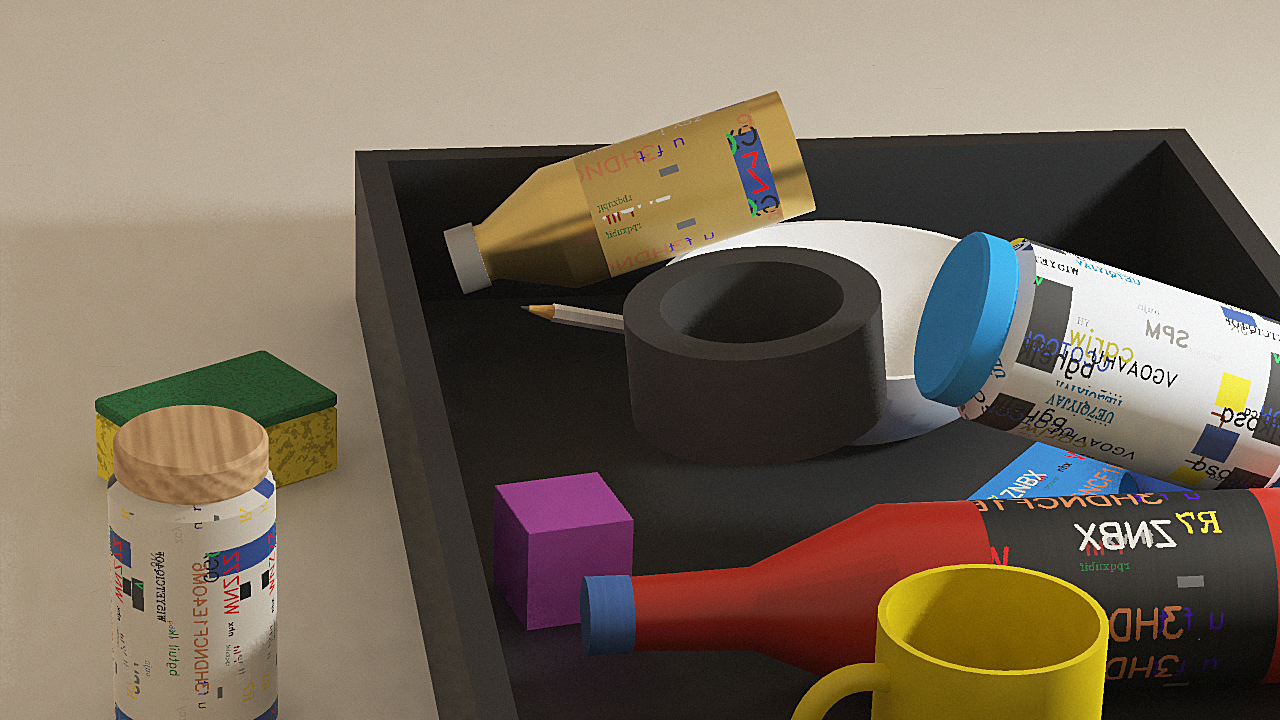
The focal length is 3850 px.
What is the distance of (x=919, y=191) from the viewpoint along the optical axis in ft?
6.01

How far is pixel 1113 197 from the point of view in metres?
1.85

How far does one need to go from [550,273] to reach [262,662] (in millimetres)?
341

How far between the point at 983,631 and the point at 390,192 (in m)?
0.45

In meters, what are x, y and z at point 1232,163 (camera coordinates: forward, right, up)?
(2.019, 0.311, 0.103)

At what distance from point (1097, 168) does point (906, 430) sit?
238 millimetres

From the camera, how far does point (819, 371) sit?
1.54 meters

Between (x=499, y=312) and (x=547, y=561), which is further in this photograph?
(x=499, y=312)

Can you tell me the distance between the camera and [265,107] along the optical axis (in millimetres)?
2051

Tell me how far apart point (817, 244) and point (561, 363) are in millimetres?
132

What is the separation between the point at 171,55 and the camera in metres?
2.12

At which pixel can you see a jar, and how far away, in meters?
[1103,364], 1.481 meters

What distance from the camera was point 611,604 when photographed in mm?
1451

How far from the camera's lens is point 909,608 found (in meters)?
1.39

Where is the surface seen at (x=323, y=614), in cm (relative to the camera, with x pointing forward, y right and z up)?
(154.4, -12.7, -10.2)

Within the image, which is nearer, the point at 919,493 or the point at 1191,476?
the point at 1191,476

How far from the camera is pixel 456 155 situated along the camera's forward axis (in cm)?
179.5

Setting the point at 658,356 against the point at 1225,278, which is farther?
the point at 1225,278
